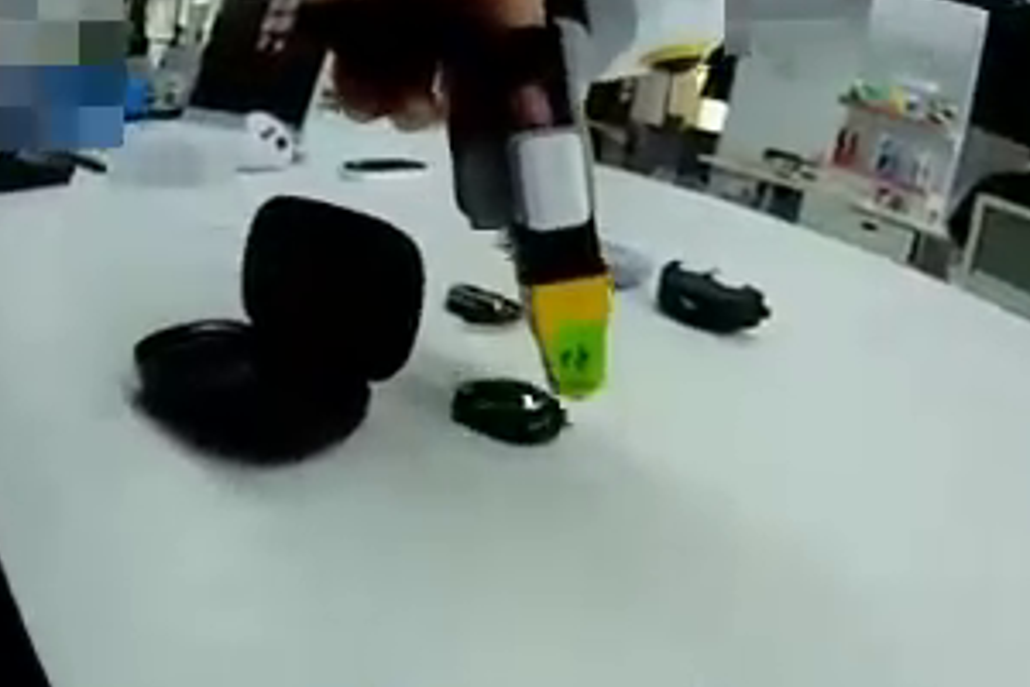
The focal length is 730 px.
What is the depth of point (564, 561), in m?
0.200
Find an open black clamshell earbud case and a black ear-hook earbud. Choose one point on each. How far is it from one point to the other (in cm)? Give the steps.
Open black clamshell earbud case: pixel (269, 352), depth: about 24.5 cm
Black ear-hook earbud: pixel (513, 410), depth: about 26.3 cm
Difference across the image: about 8.9 cm
Depth difference = 26.3 - 24.5 = 1.8 cm
Straight-line distance = sqrt(difference across the image^2 + depth difference^2) = sqrt(8.9^2 + 1.8^2) = 9.1 cm
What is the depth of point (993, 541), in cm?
25.4
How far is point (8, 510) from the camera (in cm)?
16.3
